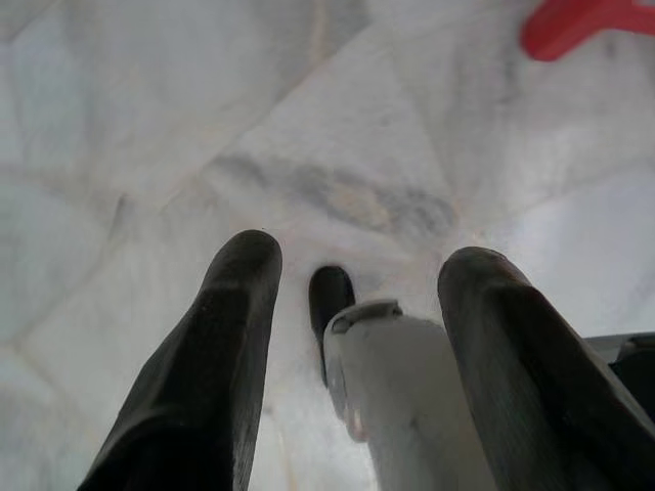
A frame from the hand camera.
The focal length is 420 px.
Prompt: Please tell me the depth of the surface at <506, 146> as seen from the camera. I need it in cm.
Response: 66 centimeters.

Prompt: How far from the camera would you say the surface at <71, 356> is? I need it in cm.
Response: 64 centimeters.

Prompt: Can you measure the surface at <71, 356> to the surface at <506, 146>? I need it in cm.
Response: 75 centimeters.

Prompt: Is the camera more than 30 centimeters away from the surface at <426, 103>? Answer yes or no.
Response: Yes.

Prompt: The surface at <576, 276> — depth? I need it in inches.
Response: 26 inches.

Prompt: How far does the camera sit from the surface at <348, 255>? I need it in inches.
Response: 26 inches.

